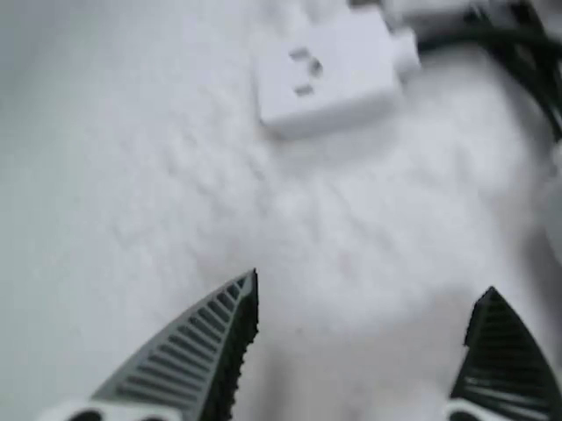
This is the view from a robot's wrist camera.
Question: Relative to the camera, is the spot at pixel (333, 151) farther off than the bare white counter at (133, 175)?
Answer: no

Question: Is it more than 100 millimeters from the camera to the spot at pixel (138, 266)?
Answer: yes

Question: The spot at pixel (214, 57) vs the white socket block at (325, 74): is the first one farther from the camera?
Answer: yes

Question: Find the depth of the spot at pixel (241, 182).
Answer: Approximately 17.3 centimeters.

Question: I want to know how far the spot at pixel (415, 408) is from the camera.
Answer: Maybe 12.9 centimeters.

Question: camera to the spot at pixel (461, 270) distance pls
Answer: Around 12.5 centimeters.

